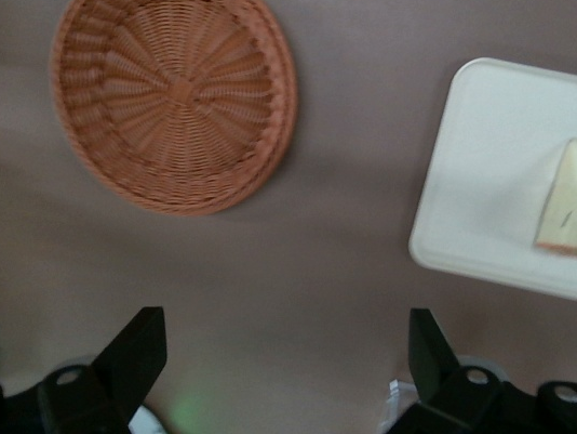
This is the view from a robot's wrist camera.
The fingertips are 37.8 cm off the tabletop.
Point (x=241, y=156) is 1.6 cm above the tabletop.
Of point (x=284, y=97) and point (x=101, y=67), point (x=284, y=97) is higher.
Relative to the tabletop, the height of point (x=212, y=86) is 1.6 cm.
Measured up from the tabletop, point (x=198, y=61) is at 1.6 cm.
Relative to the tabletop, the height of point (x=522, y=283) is 0.0 cm.
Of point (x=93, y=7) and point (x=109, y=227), point (x=93, y=7) is higher.
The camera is 52.2 cm above the tabletop.
